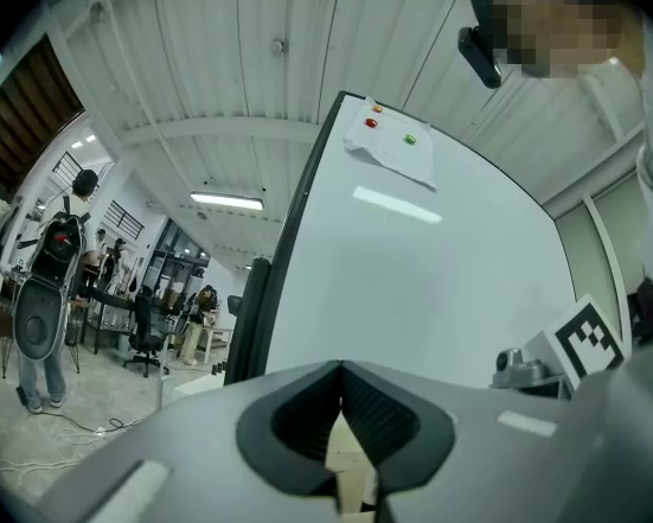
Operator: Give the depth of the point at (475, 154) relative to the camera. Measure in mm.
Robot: 425 mm.
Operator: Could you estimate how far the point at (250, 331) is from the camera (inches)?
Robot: 6.5 in.
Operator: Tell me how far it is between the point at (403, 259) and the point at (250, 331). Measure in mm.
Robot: 207 mm.
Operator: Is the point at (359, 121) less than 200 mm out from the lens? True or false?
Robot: False.
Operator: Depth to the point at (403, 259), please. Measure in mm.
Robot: 231 mm.
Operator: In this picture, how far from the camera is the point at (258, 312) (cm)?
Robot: 17.7 cm.
